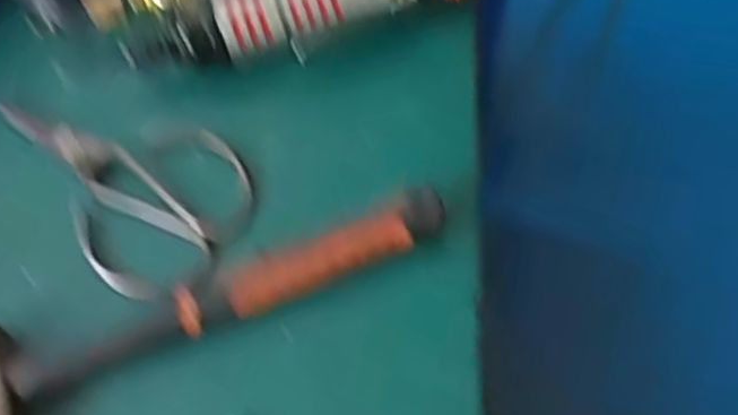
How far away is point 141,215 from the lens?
44.8cm

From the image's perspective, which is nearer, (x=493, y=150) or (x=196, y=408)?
(x=196, y=408)

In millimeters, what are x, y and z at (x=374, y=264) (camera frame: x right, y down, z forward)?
(3, 30, 421)

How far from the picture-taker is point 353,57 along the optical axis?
0.477 m

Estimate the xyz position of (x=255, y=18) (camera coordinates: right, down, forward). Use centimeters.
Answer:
(-6.7, -11.2, 47.1)

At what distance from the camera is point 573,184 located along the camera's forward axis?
1.201m

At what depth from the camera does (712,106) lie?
1.167 m

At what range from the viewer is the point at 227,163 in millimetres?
463

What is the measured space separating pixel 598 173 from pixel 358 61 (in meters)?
0.802

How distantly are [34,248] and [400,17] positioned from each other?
0.818ft

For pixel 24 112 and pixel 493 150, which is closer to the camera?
pixel 24 112

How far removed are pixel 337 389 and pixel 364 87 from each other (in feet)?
0.591

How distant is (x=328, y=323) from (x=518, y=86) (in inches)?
28.23

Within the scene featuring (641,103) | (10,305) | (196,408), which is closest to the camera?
(196,408)

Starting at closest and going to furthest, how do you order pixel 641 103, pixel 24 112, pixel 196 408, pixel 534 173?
pixel 196 408 < pixel 24 112 < pixel 641 103 < pixel 534 173

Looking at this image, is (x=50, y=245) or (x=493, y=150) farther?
(x=493, y=150)

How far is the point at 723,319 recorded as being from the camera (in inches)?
57.15

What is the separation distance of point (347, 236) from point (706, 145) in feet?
3.221

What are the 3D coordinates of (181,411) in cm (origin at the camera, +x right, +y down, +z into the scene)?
(-9.2, 10.0, 39.4)

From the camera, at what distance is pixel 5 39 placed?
0.506 m

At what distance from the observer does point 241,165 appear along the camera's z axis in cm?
46.2

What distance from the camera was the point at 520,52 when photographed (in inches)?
39.40

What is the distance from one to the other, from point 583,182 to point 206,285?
0.868 m
